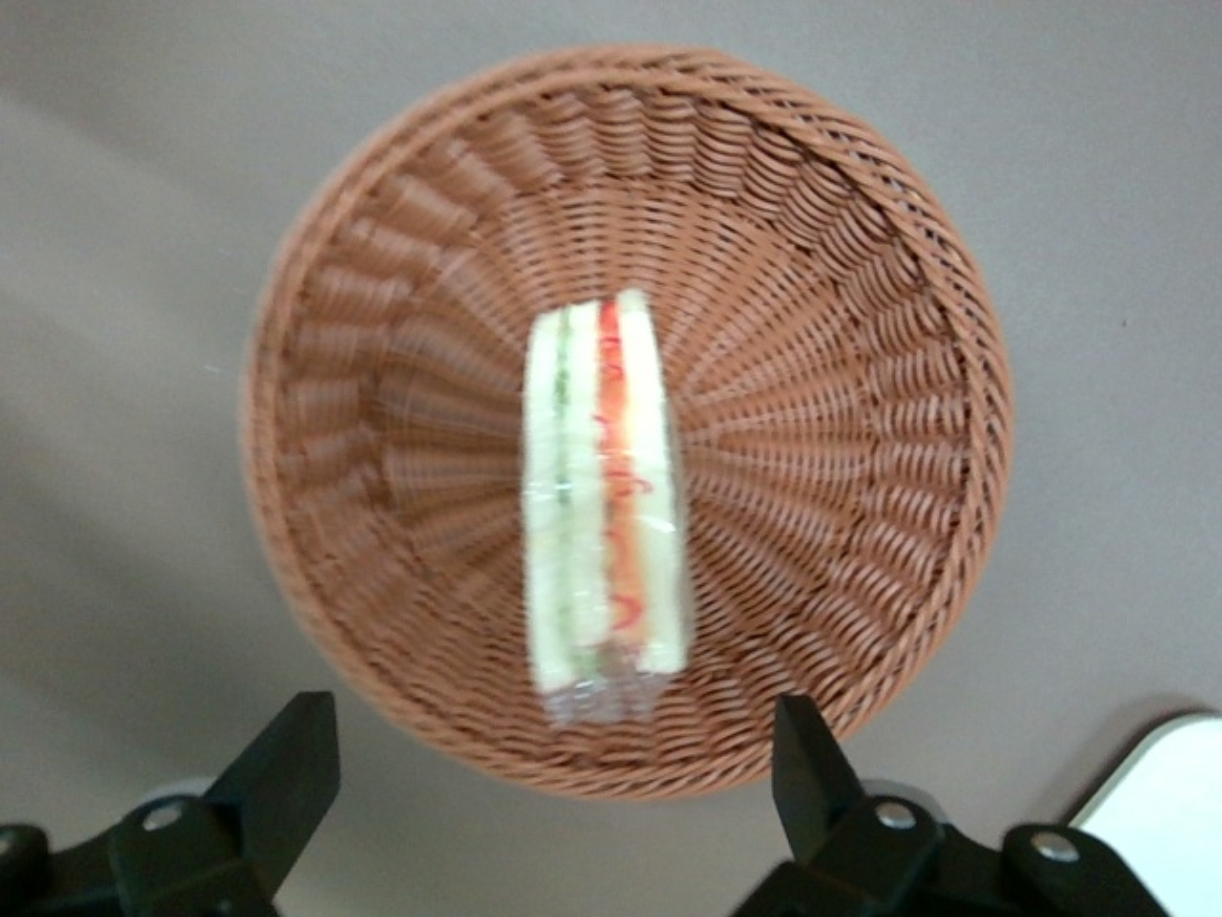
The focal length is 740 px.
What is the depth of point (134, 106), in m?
0.311
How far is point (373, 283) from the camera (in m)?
0.298
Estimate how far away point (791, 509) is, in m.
0.322
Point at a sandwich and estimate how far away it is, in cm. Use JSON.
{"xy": [604, 512], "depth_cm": 23.9}
